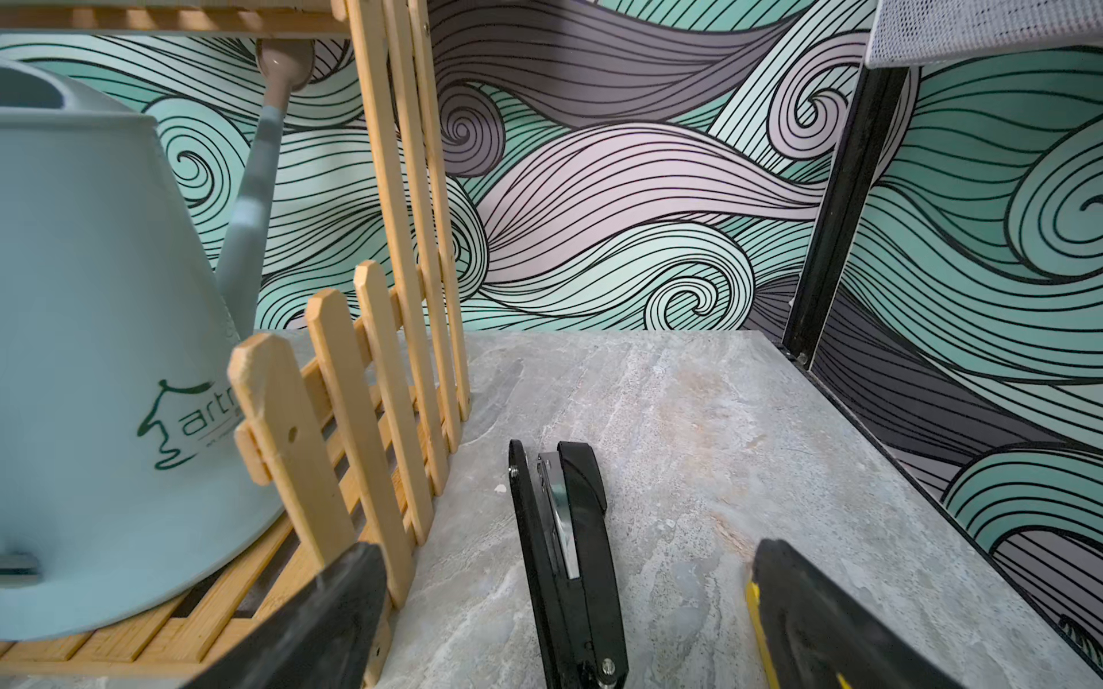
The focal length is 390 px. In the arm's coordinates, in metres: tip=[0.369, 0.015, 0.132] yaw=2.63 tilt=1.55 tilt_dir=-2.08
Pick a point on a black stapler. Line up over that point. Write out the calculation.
Black stapler: at (563, 537)
Spot straight below the gripper: below the picture
Offset right in the picture ≈ 0.000 m
Offset up in the picture ≈ 0.087 m
Picture right, in the arm's axes = (cos(yaw), sin(yaw)) = (cos(2.63), sin(2.63)) = (-0.872, 0.490)
Picture up, in the arm's axes = (-sin(yaw), cos(yaw)) = (-0.490, -0.872)
Move = offset right × picture right + offset up × picture up = 0.000 × (-0.872, 0.490) + 0.087 × (-0.490, -0.872) = (-0.043, -0.076) m
Goal = tip + move = (0.369, 0.015) + (-0.043, -0.076) = (0.326, -0.061) m
Length of the move = √((-0.043)² + (-0.076)²) = 0.087 m
Already lined up (within 0.02 m)? 0.087 ≥ 0.02, so no
